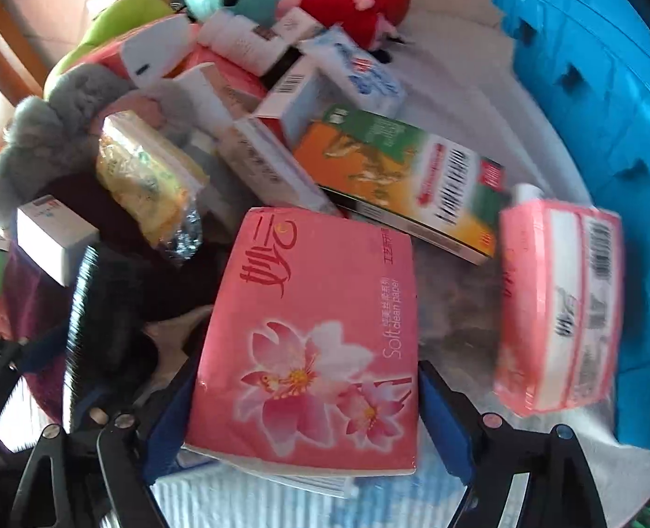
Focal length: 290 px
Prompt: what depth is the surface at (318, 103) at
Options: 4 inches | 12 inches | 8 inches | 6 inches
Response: 8 inches

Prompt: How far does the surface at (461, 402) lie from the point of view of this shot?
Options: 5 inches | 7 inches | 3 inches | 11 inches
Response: 3 inches

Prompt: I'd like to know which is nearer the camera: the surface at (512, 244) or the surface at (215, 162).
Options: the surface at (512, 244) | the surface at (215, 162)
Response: the surface at (512, 244)

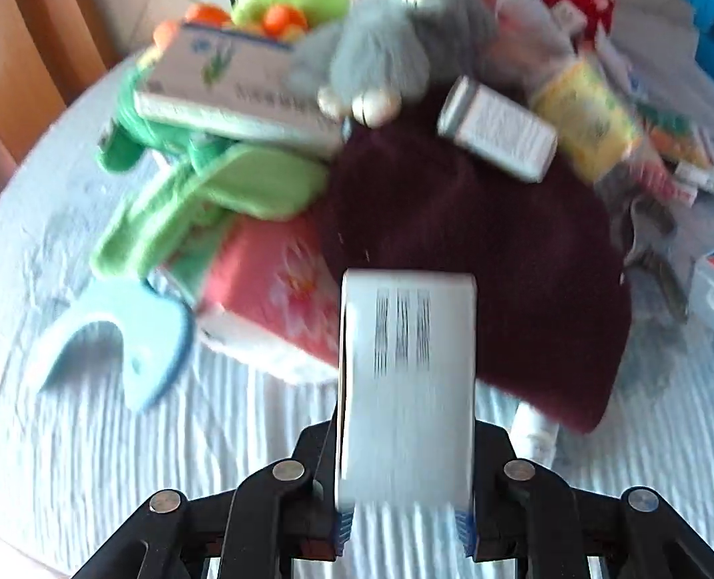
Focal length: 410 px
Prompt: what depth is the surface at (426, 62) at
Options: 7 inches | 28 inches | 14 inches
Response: 7 inches

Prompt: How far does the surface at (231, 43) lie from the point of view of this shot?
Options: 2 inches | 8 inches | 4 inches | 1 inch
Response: 8 inches

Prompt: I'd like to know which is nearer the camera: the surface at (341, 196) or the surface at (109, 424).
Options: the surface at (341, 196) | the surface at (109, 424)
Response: the surface at (341, 196)

